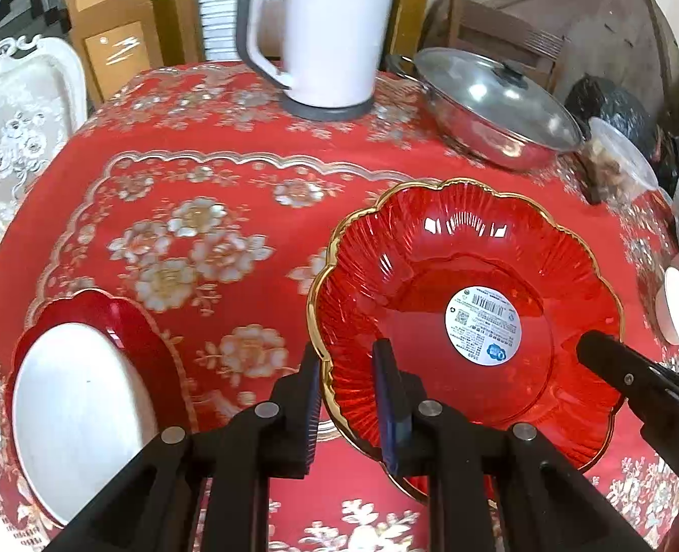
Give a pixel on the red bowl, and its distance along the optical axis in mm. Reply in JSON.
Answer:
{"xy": [464, 311], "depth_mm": 147}

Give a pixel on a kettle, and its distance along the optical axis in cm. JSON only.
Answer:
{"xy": [322, 23], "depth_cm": 26.5}

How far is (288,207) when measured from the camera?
302 mm

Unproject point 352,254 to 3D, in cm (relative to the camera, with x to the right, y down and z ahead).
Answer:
(0.6, -0.9, 13.9)

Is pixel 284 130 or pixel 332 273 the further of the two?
pixel 284 130

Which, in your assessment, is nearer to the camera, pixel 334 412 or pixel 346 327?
pixel 334 412

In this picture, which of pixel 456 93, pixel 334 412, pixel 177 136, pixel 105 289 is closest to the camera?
pixel 334 412

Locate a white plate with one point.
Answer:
[79,417]

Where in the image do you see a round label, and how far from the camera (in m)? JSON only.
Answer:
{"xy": [483, 327], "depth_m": 0.142}

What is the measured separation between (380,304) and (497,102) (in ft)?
1.503

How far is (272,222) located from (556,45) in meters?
0.983

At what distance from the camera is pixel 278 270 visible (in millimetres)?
267

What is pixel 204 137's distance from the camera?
350 mm

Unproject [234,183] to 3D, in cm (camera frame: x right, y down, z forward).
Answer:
(-11.3, -9.8, 31.2)

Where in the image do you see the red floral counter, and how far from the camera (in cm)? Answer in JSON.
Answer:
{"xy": [185, 241], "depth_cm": 27.3}

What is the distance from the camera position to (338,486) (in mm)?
188

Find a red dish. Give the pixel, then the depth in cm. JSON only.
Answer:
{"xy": [124, 327], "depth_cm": 19.1}

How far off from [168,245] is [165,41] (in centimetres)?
91.4

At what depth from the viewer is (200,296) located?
248 millimetres

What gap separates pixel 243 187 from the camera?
310mm

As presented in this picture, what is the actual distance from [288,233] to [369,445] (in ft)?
0.728

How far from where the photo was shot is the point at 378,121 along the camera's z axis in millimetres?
390

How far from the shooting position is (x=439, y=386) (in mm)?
130
